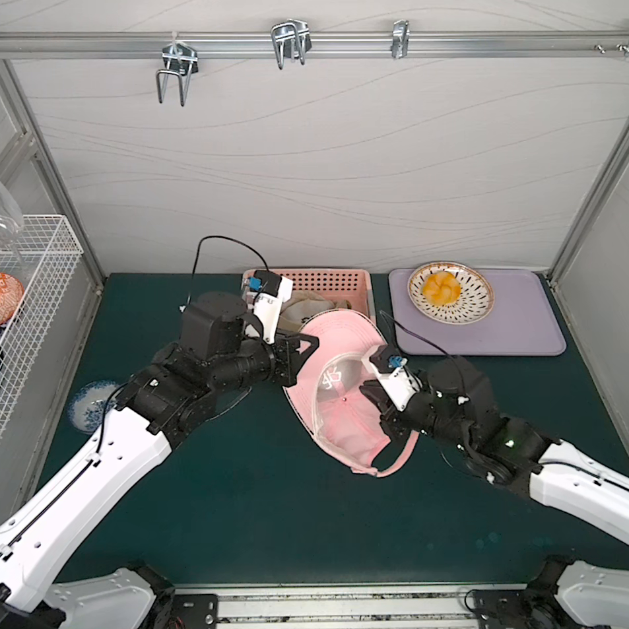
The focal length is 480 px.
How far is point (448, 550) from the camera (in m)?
0.819
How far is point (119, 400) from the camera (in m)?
0.497
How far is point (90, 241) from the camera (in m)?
1.163
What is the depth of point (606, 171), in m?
1.027
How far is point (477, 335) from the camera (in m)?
1.104
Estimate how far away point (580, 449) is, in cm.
54.4
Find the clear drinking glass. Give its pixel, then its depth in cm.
(4, 222), 69.8 cm
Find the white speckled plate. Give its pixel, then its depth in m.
(474, 303), 1.164 m
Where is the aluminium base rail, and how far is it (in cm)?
(264, 622), 76.0 cm
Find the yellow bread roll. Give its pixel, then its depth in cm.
(441, 288), 116.6 cm
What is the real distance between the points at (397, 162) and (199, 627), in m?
0.917
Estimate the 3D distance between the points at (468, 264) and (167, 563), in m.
0.938
